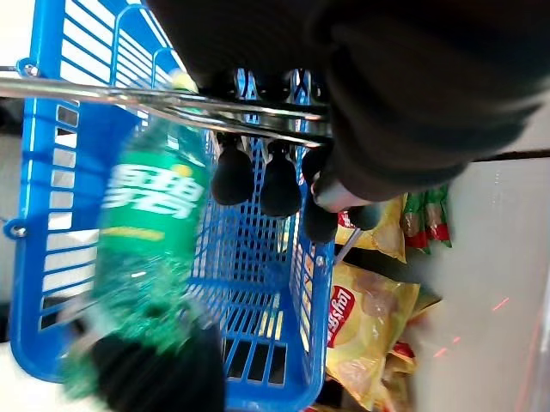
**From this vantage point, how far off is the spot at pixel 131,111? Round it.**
27 cm, roughly.

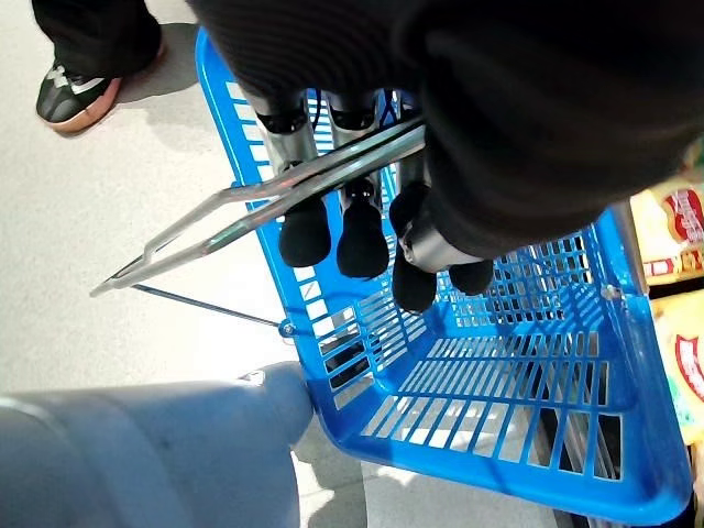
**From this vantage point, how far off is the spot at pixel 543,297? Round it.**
41 cm, roughly.

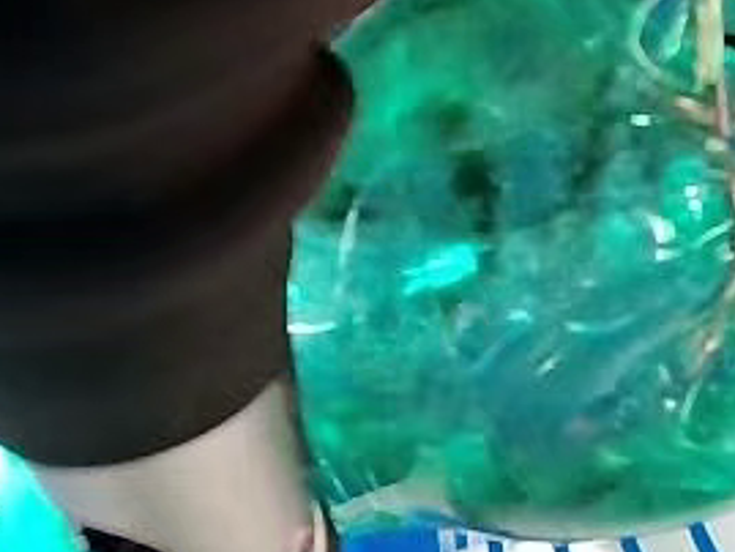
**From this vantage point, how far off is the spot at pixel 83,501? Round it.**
8 cm, roughly.

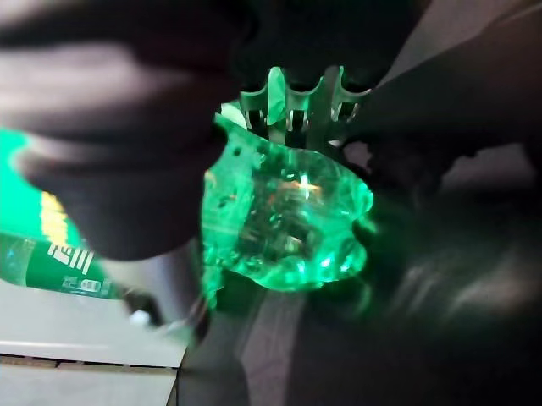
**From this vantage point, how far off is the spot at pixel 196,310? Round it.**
9 cm, roughly.

